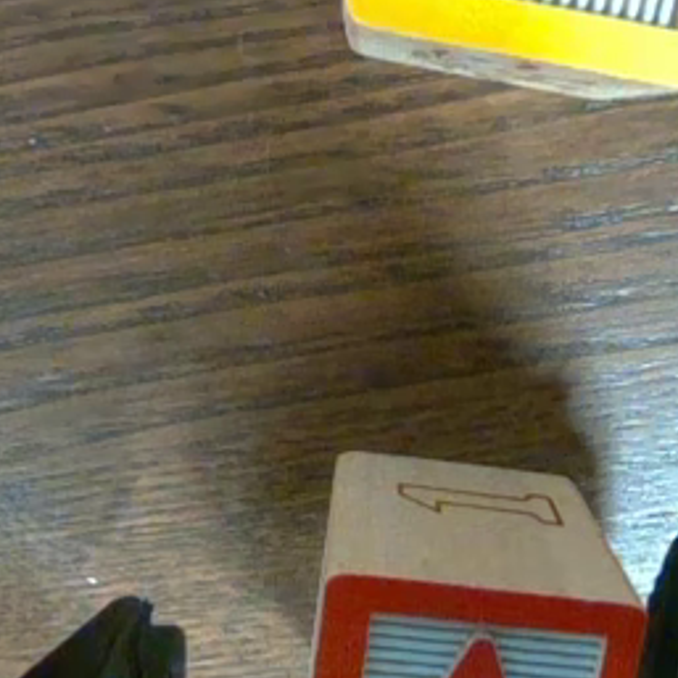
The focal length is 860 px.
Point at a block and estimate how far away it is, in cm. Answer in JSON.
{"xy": [478, 639], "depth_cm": 7.9}
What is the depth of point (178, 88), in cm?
9.5
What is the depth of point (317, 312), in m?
0.101
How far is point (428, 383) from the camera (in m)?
0.103
